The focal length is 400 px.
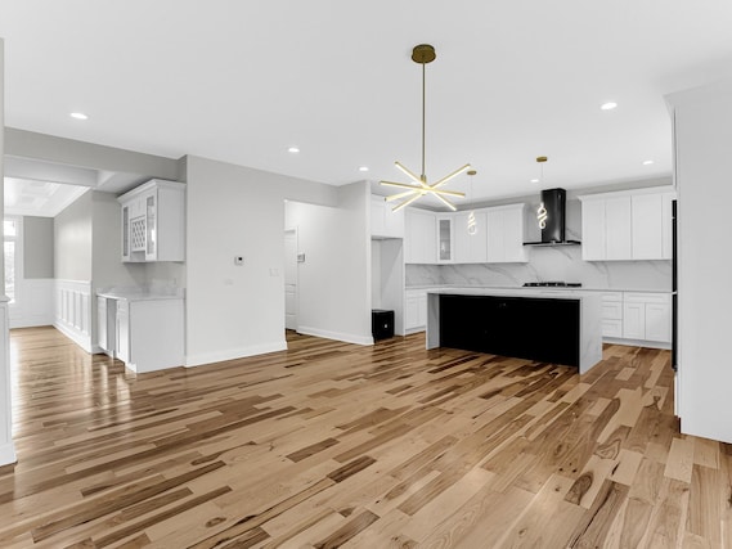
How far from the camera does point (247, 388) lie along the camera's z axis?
13.3ft

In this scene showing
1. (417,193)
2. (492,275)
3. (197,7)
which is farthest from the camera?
(492,275)

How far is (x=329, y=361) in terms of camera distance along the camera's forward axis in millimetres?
5164

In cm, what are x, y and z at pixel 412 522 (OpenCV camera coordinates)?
(22, 115, 187)

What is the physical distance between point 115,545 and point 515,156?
16.7 feet

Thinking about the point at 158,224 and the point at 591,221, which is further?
the point at 591,221

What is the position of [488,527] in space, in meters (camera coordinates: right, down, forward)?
(0.56, 1.16, 1.82)

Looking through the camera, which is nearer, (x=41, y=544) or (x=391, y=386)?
(x=41, y=544)

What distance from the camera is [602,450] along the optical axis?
2.53m

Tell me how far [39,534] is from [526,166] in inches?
227

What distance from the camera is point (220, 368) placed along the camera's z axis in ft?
16.1

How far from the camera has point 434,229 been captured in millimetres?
8215

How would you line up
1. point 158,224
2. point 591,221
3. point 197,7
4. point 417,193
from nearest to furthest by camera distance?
point 197,7 < point 417,193 < point 158,224 < point 591,221

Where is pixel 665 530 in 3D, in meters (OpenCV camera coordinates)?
(1.34, 1.14, 1.74)

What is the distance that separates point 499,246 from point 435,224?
141 centimetres

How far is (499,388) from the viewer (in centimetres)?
386

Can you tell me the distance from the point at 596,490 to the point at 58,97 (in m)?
4.72

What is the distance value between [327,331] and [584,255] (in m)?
4.48

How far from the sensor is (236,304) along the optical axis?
549cm

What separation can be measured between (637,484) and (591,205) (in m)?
5.30

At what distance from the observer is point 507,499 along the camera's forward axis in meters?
2.03

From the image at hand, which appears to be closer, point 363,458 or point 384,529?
point 384,529

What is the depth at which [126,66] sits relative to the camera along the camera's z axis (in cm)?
290
